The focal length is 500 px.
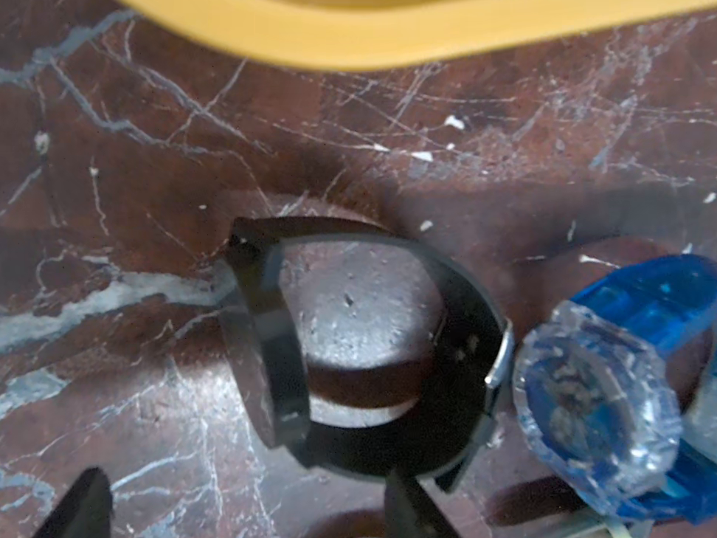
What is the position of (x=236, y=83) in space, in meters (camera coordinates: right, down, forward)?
(-0.029, -0.042, 0.112)

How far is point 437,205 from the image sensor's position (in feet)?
0.452

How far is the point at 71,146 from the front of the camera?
10.3 cm

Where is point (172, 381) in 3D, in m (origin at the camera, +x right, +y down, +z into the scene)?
(-0.049, 0.028, 0.126)

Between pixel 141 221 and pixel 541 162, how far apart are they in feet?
0.349

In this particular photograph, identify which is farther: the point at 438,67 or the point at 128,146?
the point at 438,67

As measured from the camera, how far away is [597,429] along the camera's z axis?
0.445 feet

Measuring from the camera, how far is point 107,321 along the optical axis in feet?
0.381

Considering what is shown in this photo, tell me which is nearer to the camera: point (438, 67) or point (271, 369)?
point (271, 369)

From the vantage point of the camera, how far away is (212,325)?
0.125 m

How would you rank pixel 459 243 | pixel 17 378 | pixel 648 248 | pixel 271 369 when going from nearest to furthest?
pixel 271 369 < pixel 17 378 < pixel 459 243 < pixel 648 248

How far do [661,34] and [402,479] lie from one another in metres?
0.127

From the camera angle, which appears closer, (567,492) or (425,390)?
(425,390)

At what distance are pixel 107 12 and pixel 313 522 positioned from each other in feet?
0.458

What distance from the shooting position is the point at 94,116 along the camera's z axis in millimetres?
103

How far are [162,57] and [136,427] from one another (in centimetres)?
8.9

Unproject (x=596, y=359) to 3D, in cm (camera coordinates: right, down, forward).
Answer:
(5.3, 1.9, 13.4)

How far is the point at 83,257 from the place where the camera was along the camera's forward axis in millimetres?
110

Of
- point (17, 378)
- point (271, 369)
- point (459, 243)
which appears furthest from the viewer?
point (459, 243)

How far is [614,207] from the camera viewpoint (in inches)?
6.14

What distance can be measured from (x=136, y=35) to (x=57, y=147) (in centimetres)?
3.1

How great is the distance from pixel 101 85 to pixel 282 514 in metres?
0.119

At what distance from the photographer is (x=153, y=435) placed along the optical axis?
0.420ft
